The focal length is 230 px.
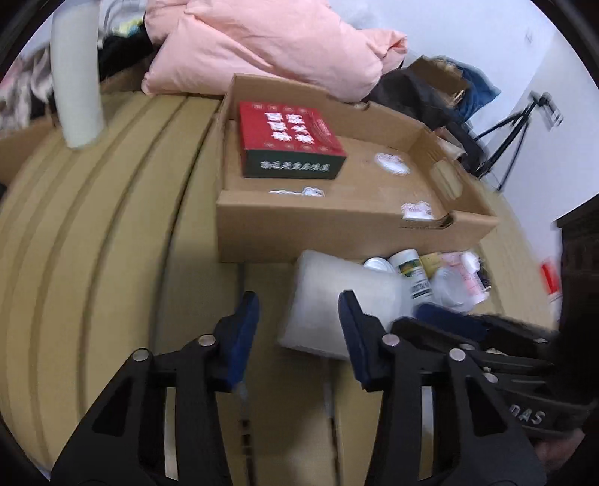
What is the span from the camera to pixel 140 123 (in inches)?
8.88

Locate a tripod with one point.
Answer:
[513,138]

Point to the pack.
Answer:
(337, 299)

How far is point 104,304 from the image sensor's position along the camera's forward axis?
0.115 metres

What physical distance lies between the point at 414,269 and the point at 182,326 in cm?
18.5

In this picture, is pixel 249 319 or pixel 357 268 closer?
pixel 249 319

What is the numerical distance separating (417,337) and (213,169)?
0.724 ft

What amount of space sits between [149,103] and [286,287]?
34.1 centimetres

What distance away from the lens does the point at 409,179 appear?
12.34 inches

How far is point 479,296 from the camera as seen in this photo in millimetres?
196

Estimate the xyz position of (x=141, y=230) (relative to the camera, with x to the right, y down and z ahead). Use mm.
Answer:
(-126, -7, 155)

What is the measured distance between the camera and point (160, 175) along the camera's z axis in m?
0.190

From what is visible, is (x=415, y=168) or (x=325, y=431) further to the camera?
(x=415, y=168)

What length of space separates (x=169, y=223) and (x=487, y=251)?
17.98 inches

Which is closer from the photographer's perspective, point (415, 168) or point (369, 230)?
point (369, 230)

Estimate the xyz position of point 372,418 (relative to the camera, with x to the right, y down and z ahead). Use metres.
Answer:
(0.055, 0.133, 0.124)

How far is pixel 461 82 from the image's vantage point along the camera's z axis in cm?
40.0

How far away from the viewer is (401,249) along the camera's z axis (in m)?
0.195

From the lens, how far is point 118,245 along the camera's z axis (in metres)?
0.142
